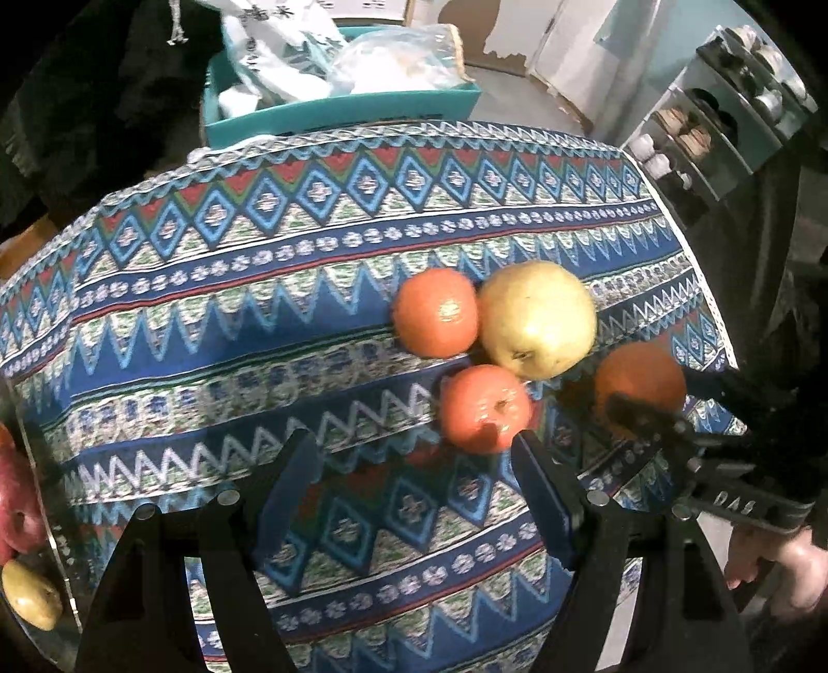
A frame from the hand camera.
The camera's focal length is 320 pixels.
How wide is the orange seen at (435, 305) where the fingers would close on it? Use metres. That'd be about 0.043 metres.
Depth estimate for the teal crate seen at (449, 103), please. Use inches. Around 12.5 inches.
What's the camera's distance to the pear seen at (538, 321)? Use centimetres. 14.0 centimetres from the camera.
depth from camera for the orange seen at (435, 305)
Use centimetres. Roughly 15.2 centimetres from the viewpoint.
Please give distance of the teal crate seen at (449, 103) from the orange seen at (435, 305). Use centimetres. It's about 34.1 centimetres.
